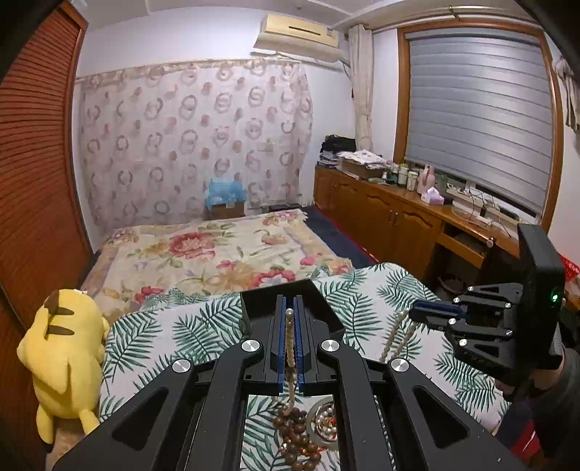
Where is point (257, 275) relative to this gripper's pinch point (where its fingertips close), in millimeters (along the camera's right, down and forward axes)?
(-140, 89, 815)

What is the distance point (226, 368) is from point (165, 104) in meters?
2.15

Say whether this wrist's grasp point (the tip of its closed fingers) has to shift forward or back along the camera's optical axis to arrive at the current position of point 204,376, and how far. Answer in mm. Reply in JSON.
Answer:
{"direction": "back", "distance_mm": 62}

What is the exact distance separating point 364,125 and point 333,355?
234.6 cm

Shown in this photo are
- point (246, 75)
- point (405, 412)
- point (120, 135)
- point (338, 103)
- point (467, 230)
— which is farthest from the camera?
point (338, 103)

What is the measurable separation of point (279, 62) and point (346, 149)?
113.3 cm

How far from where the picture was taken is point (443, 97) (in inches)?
46.89

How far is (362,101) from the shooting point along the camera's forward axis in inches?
71.45

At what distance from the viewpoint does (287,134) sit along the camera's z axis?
6.592 ft

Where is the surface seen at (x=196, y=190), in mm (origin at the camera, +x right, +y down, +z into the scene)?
(-882, -534, 1936)

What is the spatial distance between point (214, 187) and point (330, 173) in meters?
1.15

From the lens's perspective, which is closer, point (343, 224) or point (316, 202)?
point (343, 224)

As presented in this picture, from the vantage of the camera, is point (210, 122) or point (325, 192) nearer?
point (210, 122)

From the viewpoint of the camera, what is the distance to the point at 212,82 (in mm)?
1511

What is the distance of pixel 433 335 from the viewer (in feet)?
1.12

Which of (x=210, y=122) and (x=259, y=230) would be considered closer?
(x=259, y=230)

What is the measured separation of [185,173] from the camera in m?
1.82

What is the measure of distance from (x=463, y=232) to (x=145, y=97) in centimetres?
267.1

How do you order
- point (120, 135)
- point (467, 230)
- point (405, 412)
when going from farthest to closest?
point (120, 135) → point (467, 230) → point (405, 412)

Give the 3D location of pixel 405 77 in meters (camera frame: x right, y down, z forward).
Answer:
(1.061, -1.548, 1.390)

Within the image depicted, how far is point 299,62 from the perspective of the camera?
166.9cm

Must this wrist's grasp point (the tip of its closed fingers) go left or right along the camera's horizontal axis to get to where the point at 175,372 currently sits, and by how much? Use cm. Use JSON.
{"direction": "left", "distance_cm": 4.0}

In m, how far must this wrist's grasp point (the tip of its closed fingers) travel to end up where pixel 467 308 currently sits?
0.19

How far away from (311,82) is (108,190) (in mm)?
2253

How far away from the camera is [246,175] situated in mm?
2080

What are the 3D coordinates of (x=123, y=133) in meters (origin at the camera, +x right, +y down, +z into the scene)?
(-1.461, -0.995, 1.358)

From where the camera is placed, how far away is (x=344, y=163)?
6.248 feet
